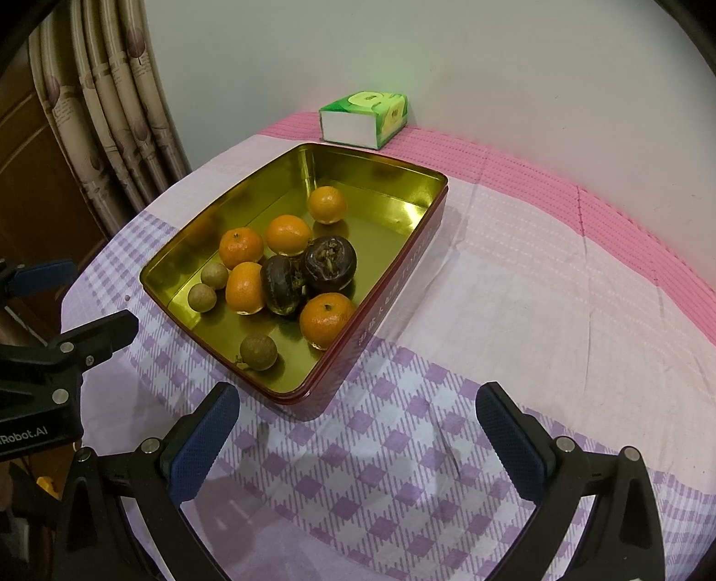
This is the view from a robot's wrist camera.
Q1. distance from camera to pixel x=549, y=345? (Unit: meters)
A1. 0.184

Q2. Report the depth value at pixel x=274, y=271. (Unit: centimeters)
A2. 18.4

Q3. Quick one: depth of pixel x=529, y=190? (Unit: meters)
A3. 0.315

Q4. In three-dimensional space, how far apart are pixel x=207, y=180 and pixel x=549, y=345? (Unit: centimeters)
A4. 45.7

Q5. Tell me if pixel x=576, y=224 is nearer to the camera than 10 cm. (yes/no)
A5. No

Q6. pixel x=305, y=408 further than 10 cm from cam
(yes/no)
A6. Yes

